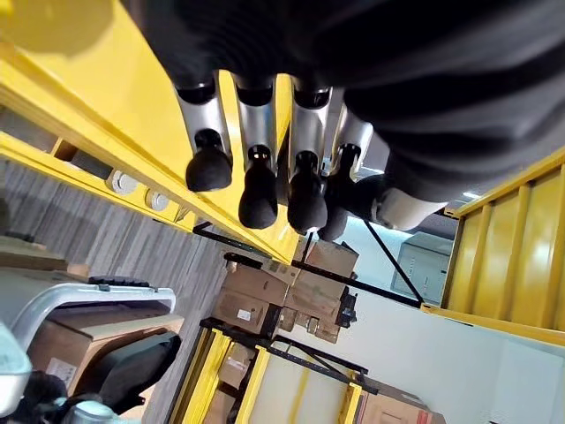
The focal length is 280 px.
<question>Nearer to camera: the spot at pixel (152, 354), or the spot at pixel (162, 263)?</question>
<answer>spot at pixel (152, 354)</answer>
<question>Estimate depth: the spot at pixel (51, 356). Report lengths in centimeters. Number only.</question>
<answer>44.0</answer>
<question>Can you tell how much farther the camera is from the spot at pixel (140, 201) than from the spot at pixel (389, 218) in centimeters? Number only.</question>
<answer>80.0</answer>
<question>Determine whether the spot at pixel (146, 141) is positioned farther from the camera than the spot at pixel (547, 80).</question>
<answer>Yes</answer>
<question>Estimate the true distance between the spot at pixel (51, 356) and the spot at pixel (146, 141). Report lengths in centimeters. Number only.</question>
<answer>44.9</answer>
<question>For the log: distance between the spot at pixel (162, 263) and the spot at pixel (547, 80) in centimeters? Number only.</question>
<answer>160.2</answer>
